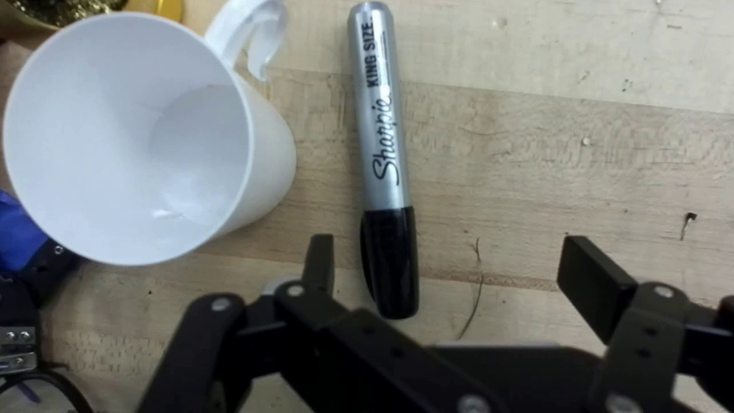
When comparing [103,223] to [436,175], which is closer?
[103,223]

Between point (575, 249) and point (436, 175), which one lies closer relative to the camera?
point (575, 249)

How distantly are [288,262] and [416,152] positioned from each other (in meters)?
0.082

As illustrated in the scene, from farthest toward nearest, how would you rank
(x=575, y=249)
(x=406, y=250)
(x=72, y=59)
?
1. (x=406, y=250)
2. (x=575, y=249)
3. (x=72, y=59)

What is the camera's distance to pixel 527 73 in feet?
0.648

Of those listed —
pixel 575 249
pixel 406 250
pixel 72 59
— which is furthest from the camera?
pixel 406 250

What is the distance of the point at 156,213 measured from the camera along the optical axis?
0.584 ft

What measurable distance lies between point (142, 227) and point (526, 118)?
0.171 metres

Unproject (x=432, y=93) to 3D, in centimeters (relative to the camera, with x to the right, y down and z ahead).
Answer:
(3.0, -5.4, 19.9)

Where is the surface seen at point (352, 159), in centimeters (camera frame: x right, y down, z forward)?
(-0.8, -2.3, 20.2)

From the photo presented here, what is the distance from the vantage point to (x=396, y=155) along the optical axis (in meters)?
0.181

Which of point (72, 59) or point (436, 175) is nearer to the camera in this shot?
point (72, 59)

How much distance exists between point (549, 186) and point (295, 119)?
0.411ft

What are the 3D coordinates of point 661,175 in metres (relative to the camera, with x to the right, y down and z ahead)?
(0.138, -0.015, 0.199)

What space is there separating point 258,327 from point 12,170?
0.279 feet

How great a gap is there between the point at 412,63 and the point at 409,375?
15.7 centimetres

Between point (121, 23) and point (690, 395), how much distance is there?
282 millimetres

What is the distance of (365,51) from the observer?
7.07 inches

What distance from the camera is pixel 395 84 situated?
0.183 m

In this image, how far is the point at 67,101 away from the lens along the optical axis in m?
0.136

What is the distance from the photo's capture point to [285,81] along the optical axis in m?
0.200

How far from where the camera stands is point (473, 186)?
0.660 ft

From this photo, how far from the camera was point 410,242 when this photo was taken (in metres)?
0.185
